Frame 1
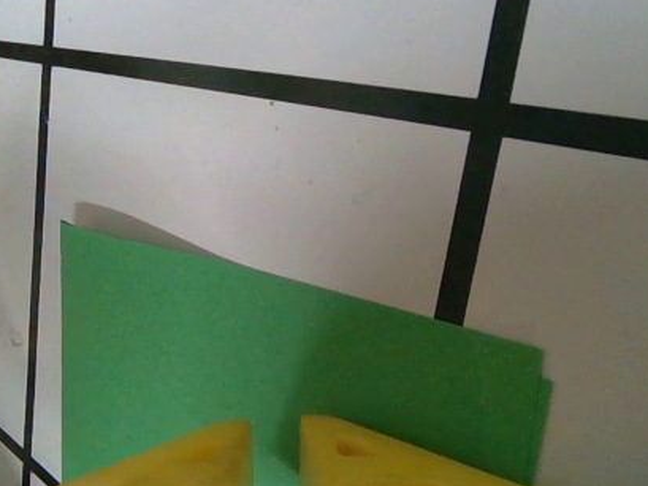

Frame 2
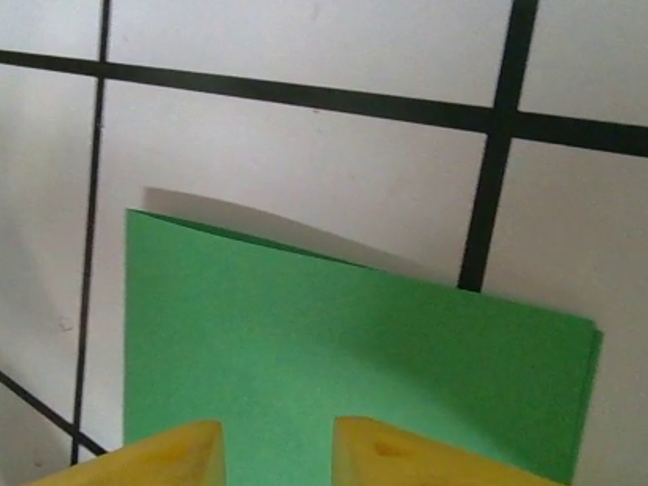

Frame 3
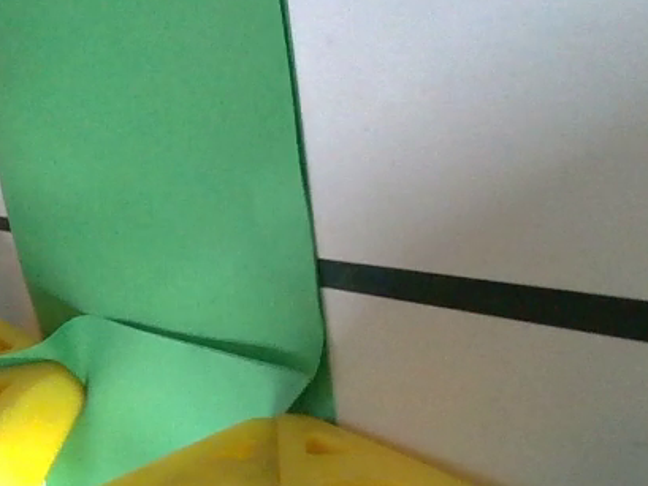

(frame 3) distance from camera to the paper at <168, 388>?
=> 11.6 cm.
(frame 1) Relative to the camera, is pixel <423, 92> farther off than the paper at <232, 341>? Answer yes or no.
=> No.
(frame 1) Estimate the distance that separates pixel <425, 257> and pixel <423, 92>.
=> 2.1 cm.
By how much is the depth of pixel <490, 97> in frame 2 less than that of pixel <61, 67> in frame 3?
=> 2.0 cm.
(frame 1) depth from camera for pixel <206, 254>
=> 10.7 cm.
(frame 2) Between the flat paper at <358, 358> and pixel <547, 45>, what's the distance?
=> 6.0 cm.
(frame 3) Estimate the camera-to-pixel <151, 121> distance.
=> 10.1 cm.
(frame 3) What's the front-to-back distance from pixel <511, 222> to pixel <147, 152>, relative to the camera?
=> 3.9 cm.
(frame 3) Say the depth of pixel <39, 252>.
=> 14.3 cm.
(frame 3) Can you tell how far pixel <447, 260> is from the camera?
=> 7.1 cm.
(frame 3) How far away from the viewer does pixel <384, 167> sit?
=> 7.4 cm.
